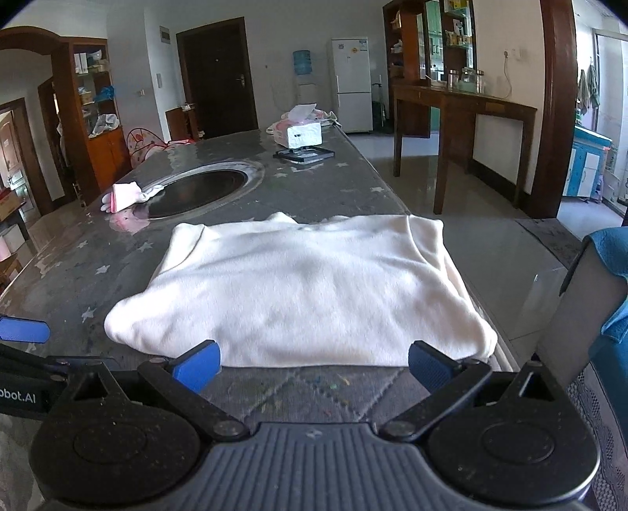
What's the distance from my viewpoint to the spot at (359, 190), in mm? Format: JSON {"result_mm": 409}
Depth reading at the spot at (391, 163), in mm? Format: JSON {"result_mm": 2619}
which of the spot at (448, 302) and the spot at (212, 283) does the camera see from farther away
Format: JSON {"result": "spot at (212, 283)"}
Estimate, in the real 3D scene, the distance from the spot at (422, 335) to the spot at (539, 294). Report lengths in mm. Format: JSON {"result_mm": 1361}
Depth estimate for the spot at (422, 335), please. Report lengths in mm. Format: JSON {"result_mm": 175}
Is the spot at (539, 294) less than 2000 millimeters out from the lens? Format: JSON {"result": true}
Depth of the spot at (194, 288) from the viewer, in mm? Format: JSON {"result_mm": 219}
